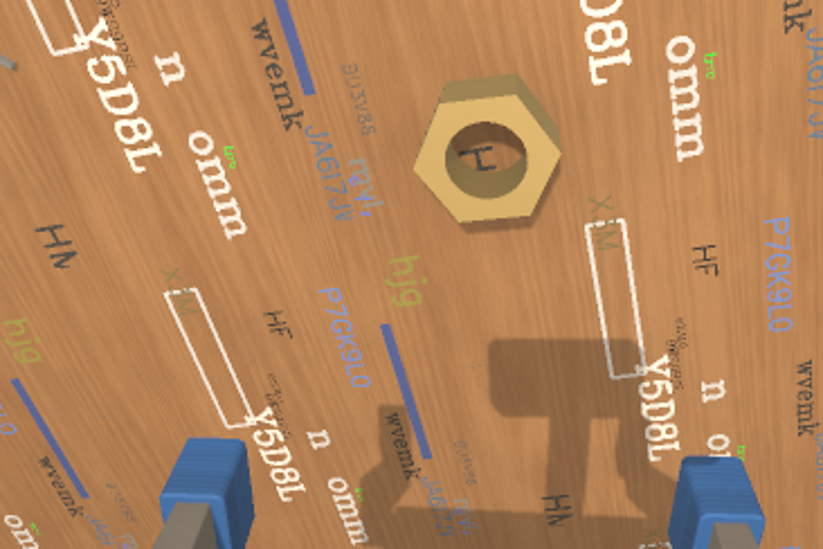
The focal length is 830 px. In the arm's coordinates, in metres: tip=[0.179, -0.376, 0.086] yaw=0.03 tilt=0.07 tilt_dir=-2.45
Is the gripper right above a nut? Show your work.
Nut: pixel (489, 185)
Going straight down, the gripper lands at: (492, 201)
Error right in the image ≈ -0.002 m
Error up in the image ≈ 0.000 m
Image right, in the arm's axes = (cos(yaw), sin(yaw)) = (cos(0.03), sin(0.03)) = (1.000, 0.030)
Image up, in the arm's axes = (-sin(yaw), cos(yaw)) = (-0.030, 1.000)
Move = error right × image right + error up × image up = -0.002 × (1.000, 0.030) + 0.000 × (-0.030, 1.000) = (-0.002, 0.000) m
Target = tip + move = (0.179, -0.376) + (-0.002, 0.000) = (0.177, -0.376) m
Length of the move = √((-0.002)² + 0.000²) = 0.002 m
Lined up (within 0.02 m)? 0.002 < 0.02, so yes
